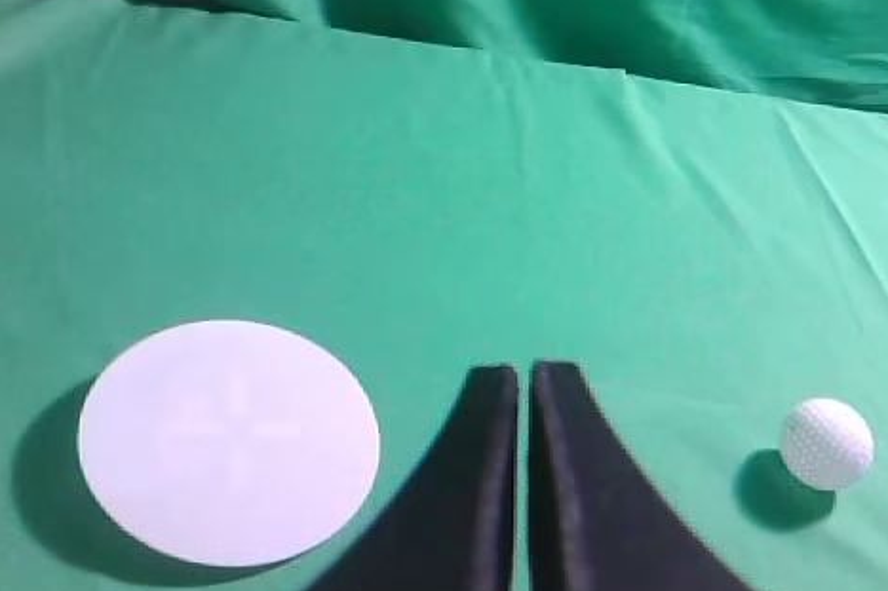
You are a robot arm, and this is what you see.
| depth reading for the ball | 406 millimeters. |
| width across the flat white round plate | 116 millimeters. |
